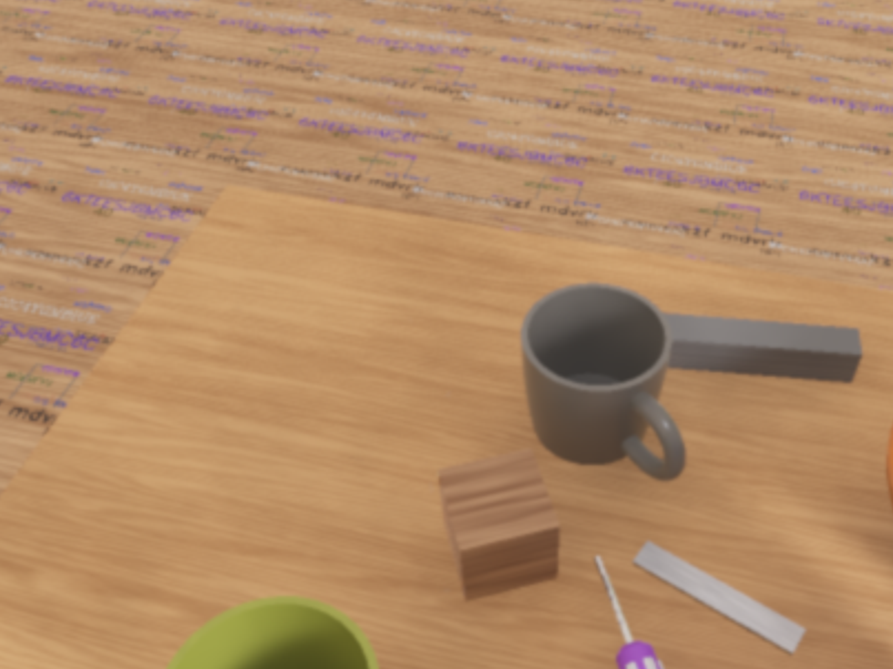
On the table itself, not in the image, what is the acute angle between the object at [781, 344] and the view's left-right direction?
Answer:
10°.
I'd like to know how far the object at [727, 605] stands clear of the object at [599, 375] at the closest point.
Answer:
3 cm.
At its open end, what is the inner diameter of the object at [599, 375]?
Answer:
6 cm.
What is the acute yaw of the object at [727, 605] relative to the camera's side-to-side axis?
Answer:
38°.
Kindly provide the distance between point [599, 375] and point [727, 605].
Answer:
14 cm.
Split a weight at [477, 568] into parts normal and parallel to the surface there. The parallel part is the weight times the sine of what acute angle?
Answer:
90°.
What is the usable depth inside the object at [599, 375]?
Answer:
6 cm.
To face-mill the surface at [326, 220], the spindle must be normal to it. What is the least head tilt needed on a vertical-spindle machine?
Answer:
0°.
